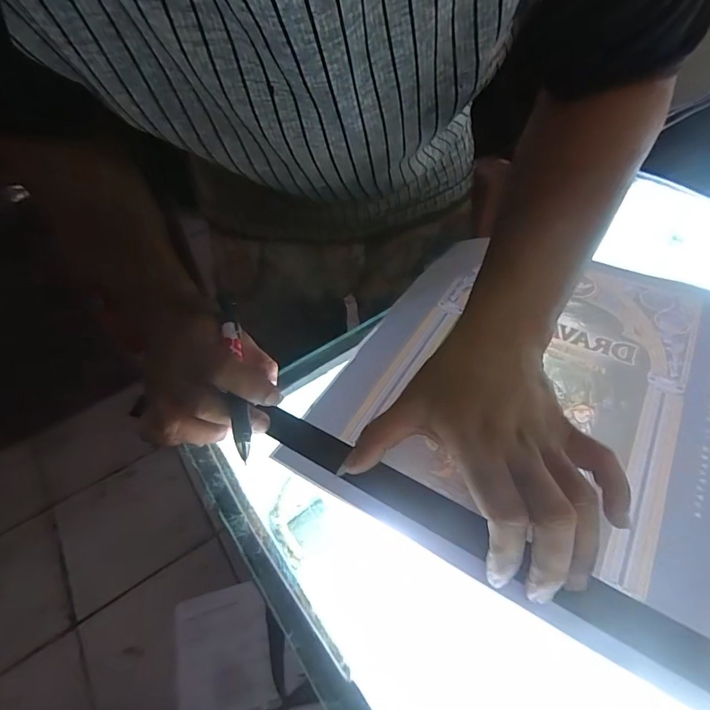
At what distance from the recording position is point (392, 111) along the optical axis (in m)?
0.260

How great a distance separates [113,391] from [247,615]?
0.831 metres

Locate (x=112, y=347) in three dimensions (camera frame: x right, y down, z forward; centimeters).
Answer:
(-64.6, -2.0, 114.2)

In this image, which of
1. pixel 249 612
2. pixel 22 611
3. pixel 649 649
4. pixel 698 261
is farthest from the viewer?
pixel 22 611

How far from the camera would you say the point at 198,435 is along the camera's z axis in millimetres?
283

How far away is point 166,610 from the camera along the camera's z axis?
86.9cm

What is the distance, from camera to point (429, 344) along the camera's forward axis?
34.8 cm

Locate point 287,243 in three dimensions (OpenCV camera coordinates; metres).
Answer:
(-0.081, -0.136, 0.521)

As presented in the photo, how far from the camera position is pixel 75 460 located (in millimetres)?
1084

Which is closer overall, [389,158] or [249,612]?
[389,158]

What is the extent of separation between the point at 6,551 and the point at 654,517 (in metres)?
1.208

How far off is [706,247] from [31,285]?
4.357 ft

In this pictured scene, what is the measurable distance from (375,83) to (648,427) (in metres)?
0.276

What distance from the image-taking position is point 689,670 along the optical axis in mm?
202

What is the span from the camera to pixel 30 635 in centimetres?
86.6

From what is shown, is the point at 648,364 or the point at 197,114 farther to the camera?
the point at 648,364

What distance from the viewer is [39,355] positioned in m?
1.065

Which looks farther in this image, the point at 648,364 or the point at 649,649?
the point at 648,364

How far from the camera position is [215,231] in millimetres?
548

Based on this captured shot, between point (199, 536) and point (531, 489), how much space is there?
3.065 ft

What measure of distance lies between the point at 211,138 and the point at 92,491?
3.495 ft

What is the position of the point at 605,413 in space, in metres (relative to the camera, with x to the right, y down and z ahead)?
(0.173, 0.041, 0.296)

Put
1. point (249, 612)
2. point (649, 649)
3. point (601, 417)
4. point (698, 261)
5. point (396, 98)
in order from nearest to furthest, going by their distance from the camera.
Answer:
point (649, 649)
point (396, 98)
point (601, 417)
point (249, 612)
point (698, 261)
